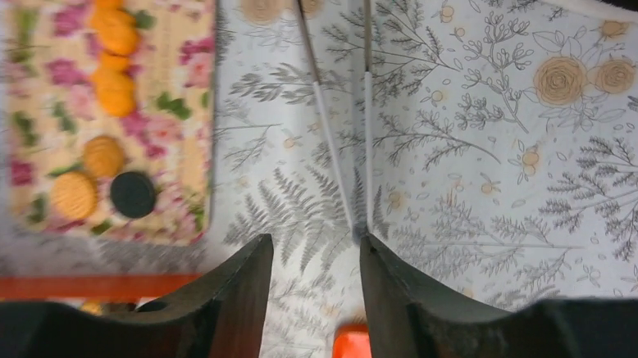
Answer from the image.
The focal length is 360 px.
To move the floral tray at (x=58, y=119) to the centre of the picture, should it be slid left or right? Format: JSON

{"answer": "right"}

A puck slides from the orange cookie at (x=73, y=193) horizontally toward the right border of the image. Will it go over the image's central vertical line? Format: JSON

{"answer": "yes"}

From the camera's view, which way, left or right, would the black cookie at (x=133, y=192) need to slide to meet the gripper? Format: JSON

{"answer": "right"}

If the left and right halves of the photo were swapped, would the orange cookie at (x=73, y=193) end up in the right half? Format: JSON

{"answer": "yes"}

